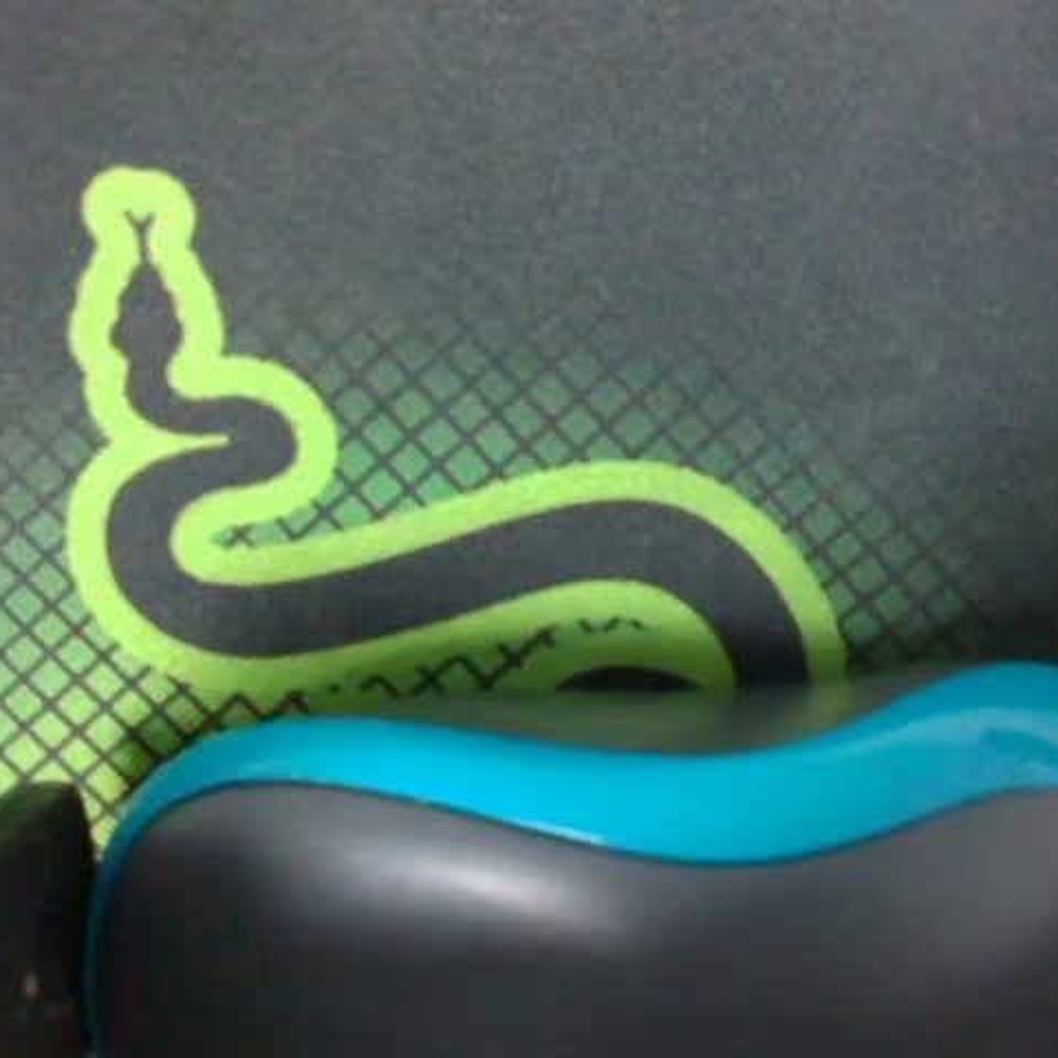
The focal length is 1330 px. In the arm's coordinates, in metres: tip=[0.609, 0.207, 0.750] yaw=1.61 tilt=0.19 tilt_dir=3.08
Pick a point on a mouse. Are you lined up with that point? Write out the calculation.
Mouse: at (657, 884)
Spot straight below the gripper: (641, 863)
Gap right in the image ≈ -0.001 m
Gap up in the image ≈ 0.010 m
Image right, in the arm's axes = (cos(yaw), sin(yaw)) = (cos(1.61), sin(1.61)) = (-0.039, 0.999)
Image up, in the arm's axes = (-sin(yaw), cos(yaw)) = (-0.999, -0.039)
Move = gap right · image right + gap up · image up = -0.001 · (-0.039, 0.999) + 0.010 · (-0.999, -0.039) = (-0.010, -0.001) m
New position = tip + move = (0.609, 0.207) + (-0.010, -0.001) = (0.599, 0.206) m
Length of the move = √((-0.010)² + (-0.001)²) = 0.010 m
Lined up (within 0.02 m)? 0.010 < 0.02, so yes
